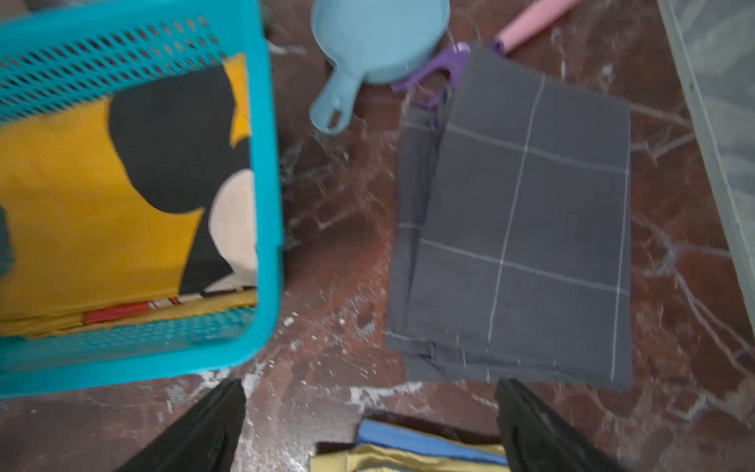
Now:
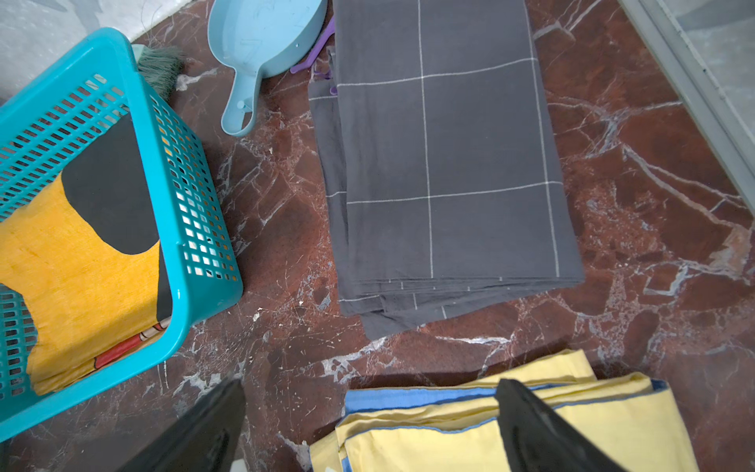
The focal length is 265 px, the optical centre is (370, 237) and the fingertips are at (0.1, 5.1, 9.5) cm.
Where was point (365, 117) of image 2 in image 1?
[463, 165]
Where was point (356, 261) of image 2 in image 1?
[417, 301]
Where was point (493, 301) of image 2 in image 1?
[535, 378]
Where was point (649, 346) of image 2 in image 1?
[660, 459]
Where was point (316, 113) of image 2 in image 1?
[406, 139]
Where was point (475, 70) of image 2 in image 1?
[573, 160]
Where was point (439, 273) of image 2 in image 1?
[496, 339]
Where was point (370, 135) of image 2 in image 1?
[463, 183]
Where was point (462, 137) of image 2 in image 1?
[548, 218]
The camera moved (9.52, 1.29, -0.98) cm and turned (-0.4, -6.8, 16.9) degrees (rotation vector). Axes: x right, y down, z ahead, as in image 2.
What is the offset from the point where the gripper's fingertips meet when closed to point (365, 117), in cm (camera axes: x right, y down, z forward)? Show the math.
Match in image 1: (463, 165)
Lens distortion: small
Corrected for the turn = (463, 165) rotated by (0.4, 6.8, -16.9) degrees = (473, 130)
Shift in x = 473 − 365 = 108 px
Pixels from centre = 473 − 370 = 103 px
Depth = (focal length × move right − pixels from centre × move ahead) / shift = (265 × 9.52 − 103 × (-0.98)) / 108 = (2522.8 − (-100.94)) / 108 = 2623.74 / 108 = 24.3 cm
Right of the camera ≈ -0.4 cm
Down from the camera ≈ -10.2 cm
From the fingertips = (right, down, depth) − fingertips = (-0.4, -10.2, 24.3) − (0.1, 5.1, 9.5) = (-0.5, -15.3, 14.8) cm
Between the fingers? no
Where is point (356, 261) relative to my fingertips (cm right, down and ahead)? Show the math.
Match in image 1: (417, 301)
Lens distortion: small
Corrected for the turn = (417, 301) rotated by (0.4, 6.8, -16.9) degrees = (467, 280)
Shift in x = 467 − 356 = 111 px
Pixels from centre = 467 − 370 = 97 px
Depth = (focal length × move right − pixels from centre × move ahead) / shift = (265 × 9.52 − 97 × (-0.98)) / 111 = (2522.8 − (-95.06)) / 111 = 2617.86 / 111 = 23.6 cm
Right of the camera = (x − centre x) × depth / focal length = (356 − 370) × 23.6 / 265 = -1.2 cm
Down from the camera = (y − centre y) × depth / focal length = (261 − 237) × 23.6 / 265 = 2.1 cm
From the fingertips = (right, down, depth) − fingertips = (-1.2, 2.1, 23.6) − (0.1, 5.1, 9.5) = (-1.3, -3.0, 14.1) cm
Between the fingers? no
